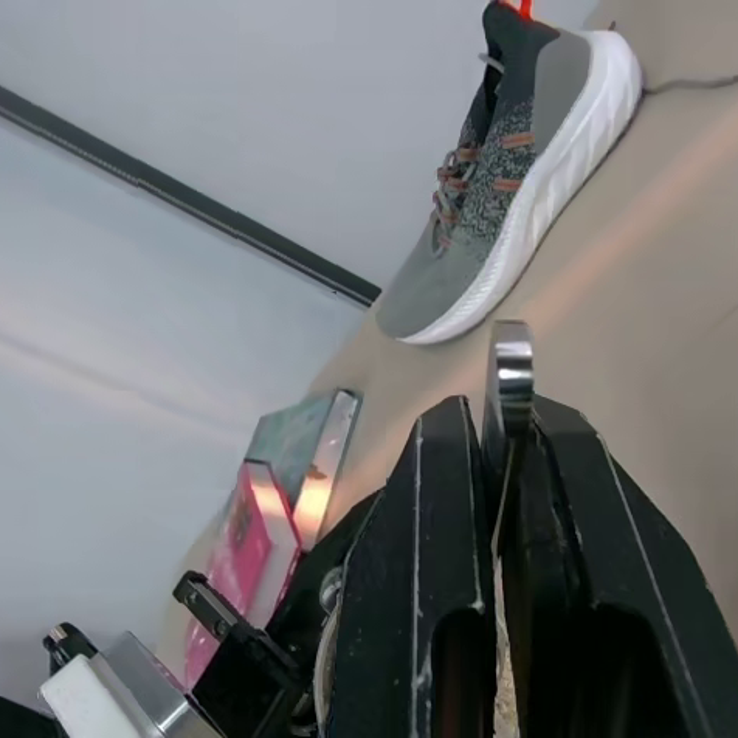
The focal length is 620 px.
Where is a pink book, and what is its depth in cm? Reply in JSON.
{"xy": [258, 544], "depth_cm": 50.8}
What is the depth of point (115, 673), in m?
0.184
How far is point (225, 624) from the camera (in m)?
0.242
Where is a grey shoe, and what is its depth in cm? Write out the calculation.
Position in the image: (568, 90)
Edge pixels: (462, 332), (569, 33)
Apparent size = √((569 − 462)² + (332 − 33)²) = 318 px
Physical size ≈ 21.4 cm
Depth = focal length × physical size ÷ apparent size = 620 × 21.4 ÷ 318 = 41.7 cm
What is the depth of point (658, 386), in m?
0.299
